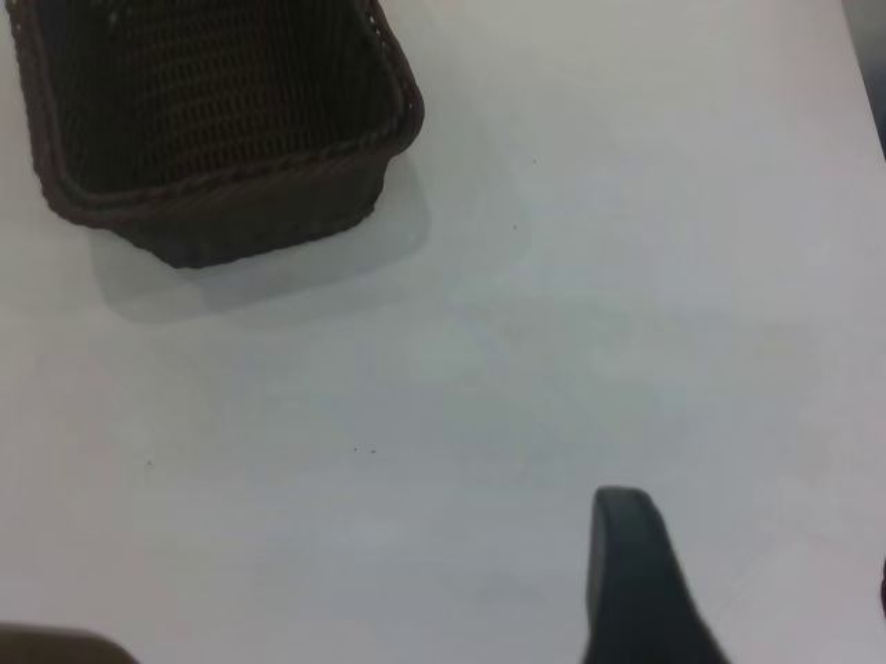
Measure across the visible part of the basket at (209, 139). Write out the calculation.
True size ≈ 18.7 cm
Opposite edges: (29, 134), (418, 134)
Size in pixels = 418 - 29 = 389 px
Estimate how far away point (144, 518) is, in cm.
43.4
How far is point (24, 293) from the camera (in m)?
0.500
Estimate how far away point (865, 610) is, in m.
0.422
